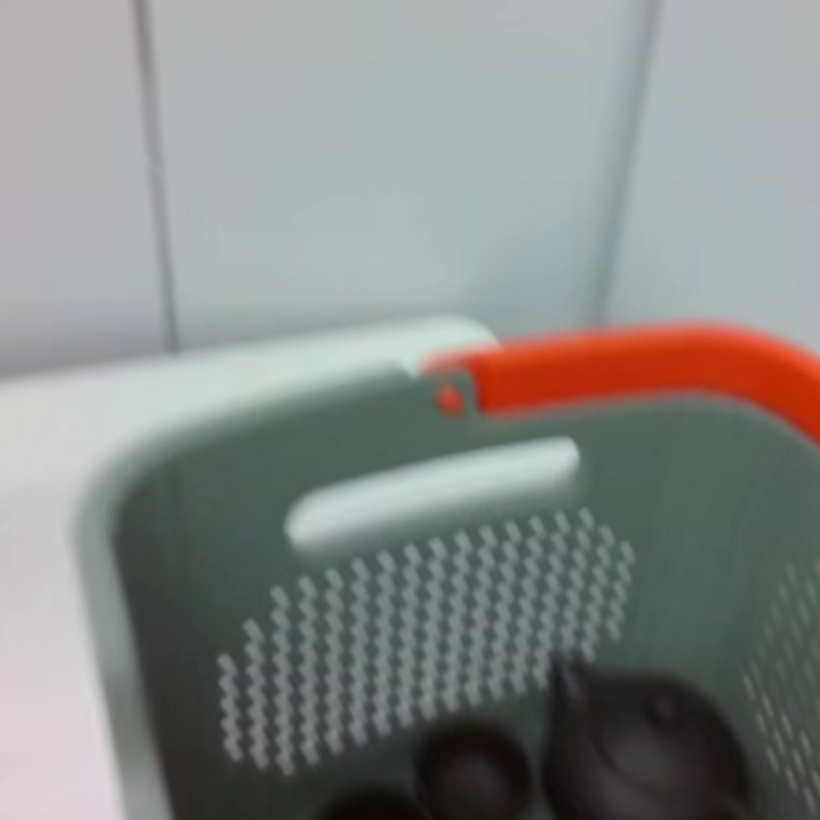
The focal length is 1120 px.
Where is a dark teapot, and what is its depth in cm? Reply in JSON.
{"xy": [642, 759], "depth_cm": 43.5}
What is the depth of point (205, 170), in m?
0.661
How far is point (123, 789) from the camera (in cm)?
27.2
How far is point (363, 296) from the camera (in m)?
0.757
